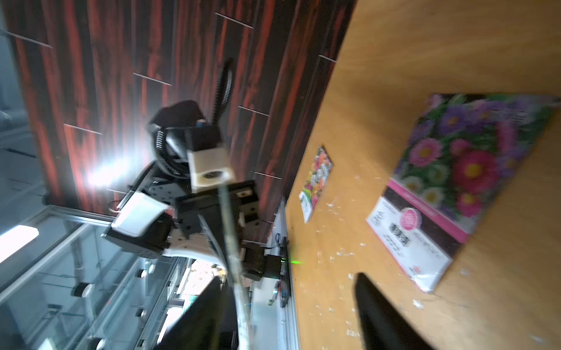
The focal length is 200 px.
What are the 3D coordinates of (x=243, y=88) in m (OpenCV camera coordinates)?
(-0.137, -0.274, 0.674)

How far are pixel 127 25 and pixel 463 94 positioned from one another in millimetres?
836

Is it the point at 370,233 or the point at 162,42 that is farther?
the point at 162,42

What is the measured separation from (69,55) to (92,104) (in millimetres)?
140

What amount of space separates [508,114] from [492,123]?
0.034ft

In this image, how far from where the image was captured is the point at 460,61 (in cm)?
20.2

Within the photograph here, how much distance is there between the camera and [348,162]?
1.257 feet

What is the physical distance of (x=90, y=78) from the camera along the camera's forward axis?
25.65 inches

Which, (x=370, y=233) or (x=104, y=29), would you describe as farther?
(x=104, y=29)

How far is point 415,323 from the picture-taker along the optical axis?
0.189 meters

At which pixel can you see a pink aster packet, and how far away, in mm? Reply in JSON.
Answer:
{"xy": [440, 187], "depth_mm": 194}

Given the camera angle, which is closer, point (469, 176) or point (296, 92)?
point (469, 176)

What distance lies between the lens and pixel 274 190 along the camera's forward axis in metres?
0.857

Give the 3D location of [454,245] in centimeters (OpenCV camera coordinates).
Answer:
(14.8, 5.8, 17.0)

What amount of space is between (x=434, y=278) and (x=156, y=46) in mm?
835

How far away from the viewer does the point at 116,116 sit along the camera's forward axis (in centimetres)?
70.8

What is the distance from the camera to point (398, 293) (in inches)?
8.42

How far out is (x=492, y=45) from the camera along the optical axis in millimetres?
175
